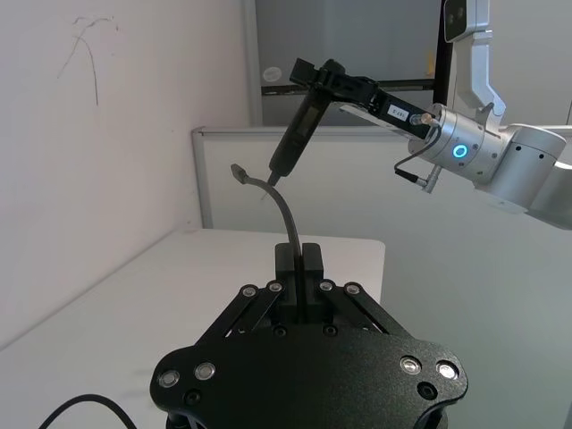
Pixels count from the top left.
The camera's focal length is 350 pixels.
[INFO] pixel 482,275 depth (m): 0.935
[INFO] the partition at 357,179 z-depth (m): 0.963
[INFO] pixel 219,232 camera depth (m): 1.030
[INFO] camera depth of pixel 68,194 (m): 0.641
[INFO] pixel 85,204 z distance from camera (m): 0.683
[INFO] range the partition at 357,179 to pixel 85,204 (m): 0.655
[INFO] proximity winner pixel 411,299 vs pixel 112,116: pixel 112,116
